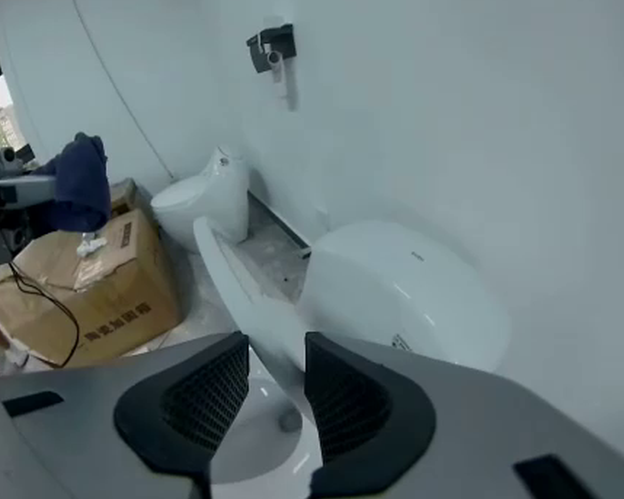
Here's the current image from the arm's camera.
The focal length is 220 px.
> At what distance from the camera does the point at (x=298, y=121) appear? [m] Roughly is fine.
0.78 metres
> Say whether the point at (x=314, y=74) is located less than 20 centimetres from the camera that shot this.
no
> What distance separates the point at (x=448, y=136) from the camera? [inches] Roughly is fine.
15 inches
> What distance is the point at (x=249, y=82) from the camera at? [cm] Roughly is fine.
91 centimetres
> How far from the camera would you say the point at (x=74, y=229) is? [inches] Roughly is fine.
6 inches
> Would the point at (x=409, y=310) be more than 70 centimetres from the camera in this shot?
no
